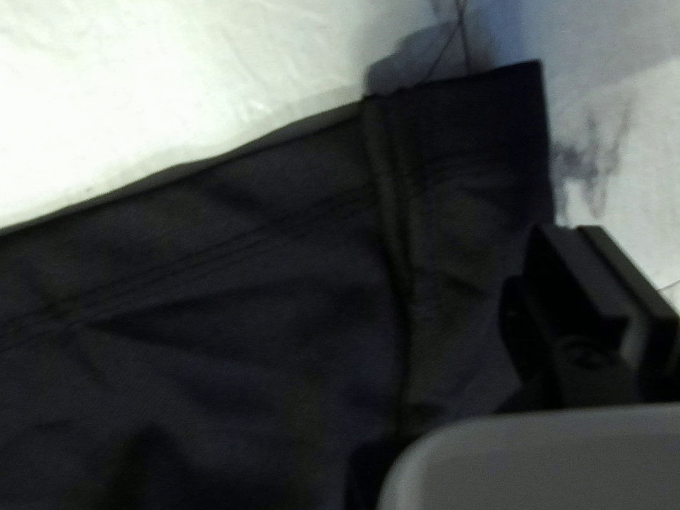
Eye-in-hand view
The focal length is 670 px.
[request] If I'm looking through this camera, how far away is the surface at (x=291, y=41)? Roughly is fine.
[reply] 16 cm from the camera.
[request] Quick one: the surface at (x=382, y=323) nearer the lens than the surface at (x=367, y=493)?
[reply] No.
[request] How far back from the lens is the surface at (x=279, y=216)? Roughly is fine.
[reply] Depth: 17 cm.
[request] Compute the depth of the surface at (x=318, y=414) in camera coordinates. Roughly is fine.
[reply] I'd say 19 cm.
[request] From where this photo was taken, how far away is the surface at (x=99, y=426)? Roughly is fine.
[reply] It's roughly 16 cm from the lens.
